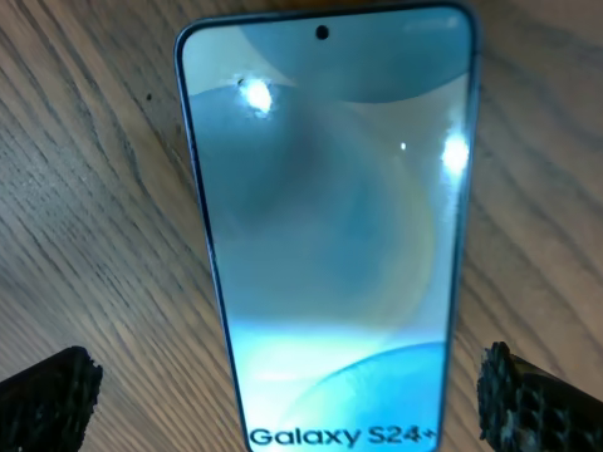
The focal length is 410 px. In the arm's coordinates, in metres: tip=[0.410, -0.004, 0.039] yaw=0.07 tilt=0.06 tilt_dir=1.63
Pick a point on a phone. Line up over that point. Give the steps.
Phone: pixel (329, 226)
Where the gripper would land: (291, 292)
Error right in the image ≈ 0.012 m
Error up in the image ≈ 0.023 m
Image right, in the arm's axes = (cos(yaw), sin(yaw)) = (cos(0.07), sin(0.07)) = (0.998, 0.070)
Image up, in the arm's axes = (-sin(yaw), cos(yaw)) = (-0.070, 0.998)
Move = error right × image right + error up × image up = 0.012 × (0.998, 0.070) + 0.023 × (-0.070, 0.998) = (0.010, 0.024) m
Target = tip + move = (0.410, -0.004) + (0.010, 0.024) = (0.420, 0.020) m
Length of the move = √(0.010² + 0.024²) = 0.026 m
Lined up already (within 0.02 m)? 0.026 ≥ 0.02, so no
